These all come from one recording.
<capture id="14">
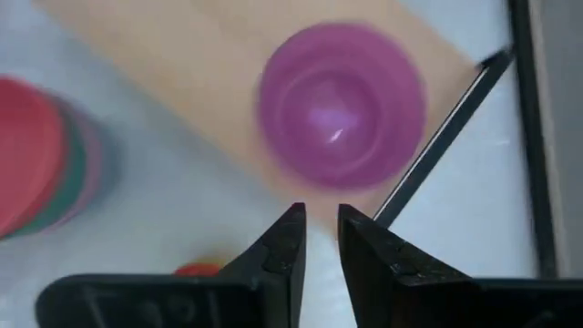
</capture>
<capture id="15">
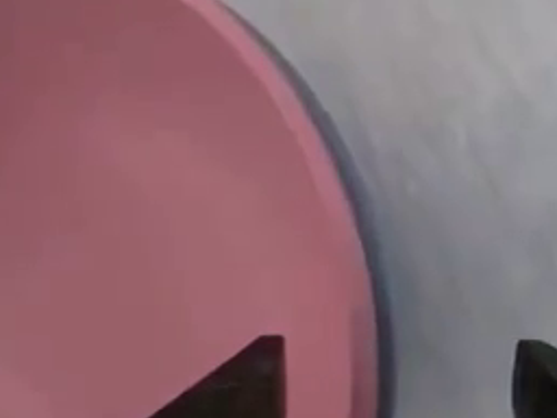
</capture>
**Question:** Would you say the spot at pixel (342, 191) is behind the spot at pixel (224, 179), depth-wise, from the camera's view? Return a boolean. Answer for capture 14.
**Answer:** false

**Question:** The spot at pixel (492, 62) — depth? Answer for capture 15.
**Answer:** 18 cm

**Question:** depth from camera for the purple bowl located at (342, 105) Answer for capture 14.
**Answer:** 26 cm

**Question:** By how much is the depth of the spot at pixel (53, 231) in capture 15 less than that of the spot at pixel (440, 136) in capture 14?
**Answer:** 7 cm

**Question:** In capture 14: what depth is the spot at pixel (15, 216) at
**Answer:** 23 cm

